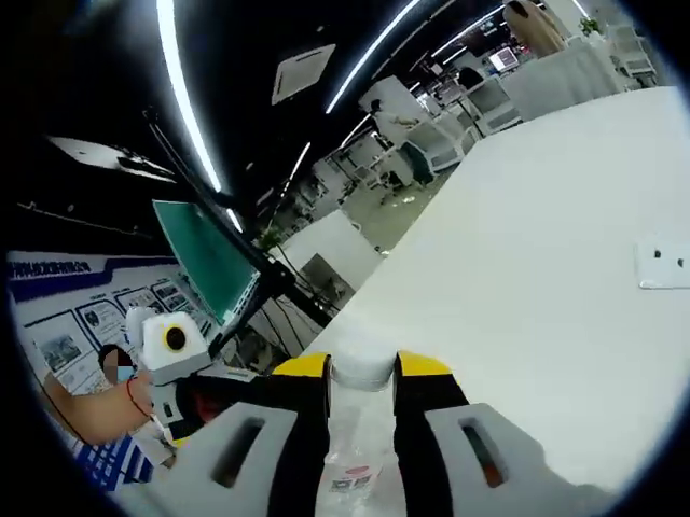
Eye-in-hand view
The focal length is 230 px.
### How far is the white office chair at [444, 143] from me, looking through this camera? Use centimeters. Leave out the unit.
185.0

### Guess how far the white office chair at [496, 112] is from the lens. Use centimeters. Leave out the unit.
159.0

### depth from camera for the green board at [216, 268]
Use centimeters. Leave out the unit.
39.8

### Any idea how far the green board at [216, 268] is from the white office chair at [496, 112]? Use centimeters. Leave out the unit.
245.3

